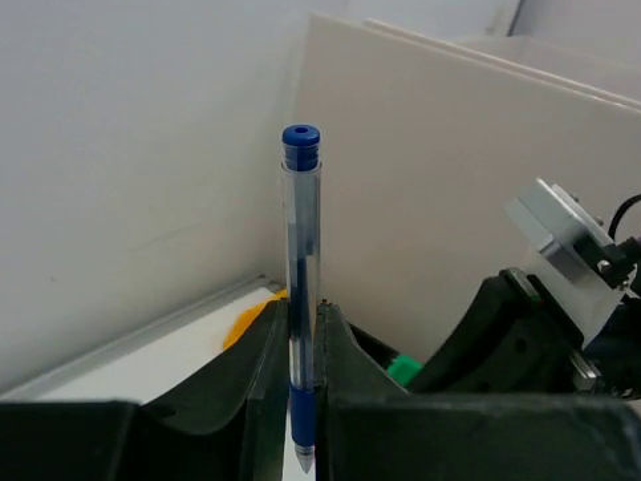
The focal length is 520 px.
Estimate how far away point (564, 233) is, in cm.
23.2
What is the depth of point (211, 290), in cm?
107.0
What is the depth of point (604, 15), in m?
1.785
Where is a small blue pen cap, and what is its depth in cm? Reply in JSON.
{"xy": [301, 137], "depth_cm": 11.1}
